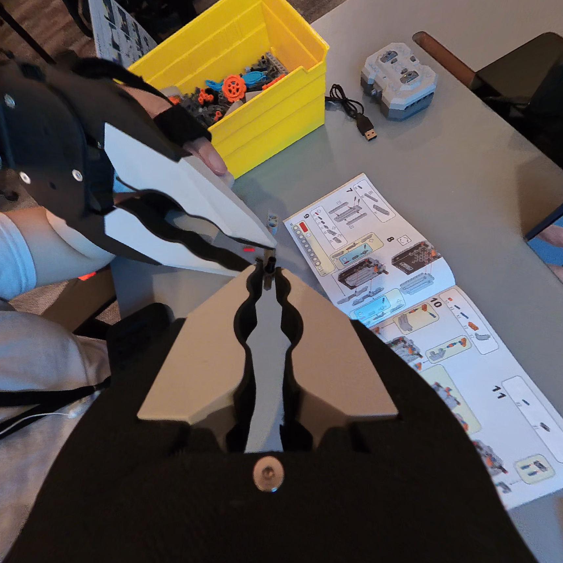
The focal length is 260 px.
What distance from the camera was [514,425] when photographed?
242mm

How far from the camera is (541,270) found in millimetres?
277

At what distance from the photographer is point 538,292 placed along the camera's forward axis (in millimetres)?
272

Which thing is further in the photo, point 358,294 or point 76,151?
point 358,294

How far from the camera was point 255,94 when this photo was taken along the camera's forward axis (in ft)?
1.42

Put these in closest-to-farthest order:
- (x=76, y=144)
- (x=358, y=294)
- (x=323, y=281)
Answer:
(x=76, y=144)
(x=358, y=294)
(x=323, y=281)

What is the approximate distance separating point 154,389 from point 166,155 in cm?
11.1

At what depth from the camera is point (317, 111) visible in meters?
0.38

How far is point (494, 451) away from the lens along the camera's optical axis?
239mm

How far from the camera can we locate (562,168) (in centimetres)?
31.4

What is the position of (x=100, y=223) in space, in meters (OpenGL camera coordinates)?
(-0.113, 0.035, -0.161)

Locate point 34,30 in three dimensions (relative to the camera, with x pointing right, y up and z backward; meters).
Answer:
(-2.367, 2.379, -2.521)

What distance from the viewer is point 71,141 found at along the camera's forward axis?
0.13m

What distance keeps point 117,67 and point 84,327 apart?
56.2 centimetres

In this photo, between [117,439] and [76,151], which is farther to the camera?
[76,151]

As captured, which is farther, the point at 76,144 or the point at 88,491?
the point at 76,144

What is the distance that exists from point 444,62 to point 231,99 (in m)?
0.32

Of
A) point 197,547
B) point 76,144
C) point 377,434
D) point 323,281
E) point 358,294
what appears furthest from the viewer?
point 323,281

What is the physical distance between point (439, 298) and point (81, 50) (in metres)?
3.21

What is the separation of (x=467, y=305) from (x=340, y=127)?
0.973ft

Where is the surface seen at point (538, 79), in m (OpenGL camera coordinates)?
(0.311, 0.243, -0.342)

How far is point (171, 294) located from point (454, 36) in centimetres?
54.7

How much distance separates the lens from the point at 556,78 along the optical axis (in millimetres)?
290
